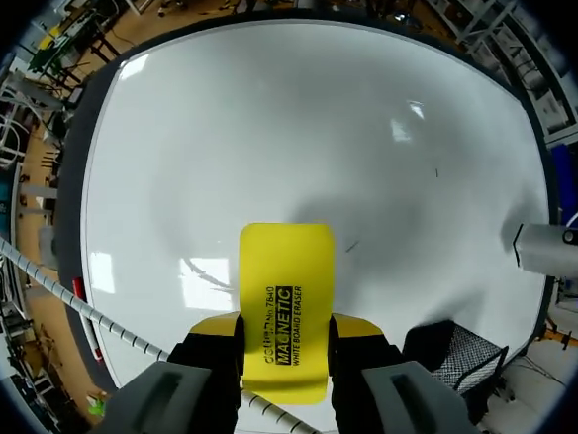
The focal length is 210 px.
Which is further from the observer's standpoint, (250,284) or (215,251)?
(215,251)

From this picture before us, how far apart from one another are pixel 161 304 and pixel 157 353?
72 millimetres

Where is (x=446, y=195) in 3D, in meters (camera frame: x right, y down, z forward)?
(0.174, -0.025, 0.181)

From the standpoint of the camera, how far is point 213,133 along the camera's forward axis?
18.8 centimetres

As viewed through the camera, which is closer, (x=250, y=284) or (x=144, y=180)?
(x=250, y=284)

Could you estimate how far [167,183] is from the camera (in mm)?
185

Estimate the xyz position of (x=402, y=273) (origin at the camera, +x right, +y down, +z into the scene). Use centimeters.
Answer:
(11.1, 5.4, 17.7)

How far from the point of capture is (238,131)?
0.188m

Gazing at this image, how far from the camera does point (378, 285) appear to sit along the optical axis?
0.579 ft

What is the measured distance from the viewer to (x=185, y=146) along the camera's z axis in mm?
188

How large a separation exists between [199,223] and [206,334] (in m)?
0.127

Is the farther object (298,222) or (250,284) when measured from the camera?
(298,222)

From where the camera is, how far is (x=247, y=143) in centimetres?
18.7

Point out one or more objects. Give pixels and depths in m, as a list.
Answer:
- whiteboard eraser (287, 299): 0.090 m

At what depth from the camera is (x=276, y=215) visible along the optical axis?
182mm

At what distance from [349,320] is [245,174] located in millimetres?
147

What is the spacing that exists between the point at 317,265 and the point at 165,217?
0.164 meters

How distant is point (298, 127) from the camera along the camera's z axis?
18.7cm
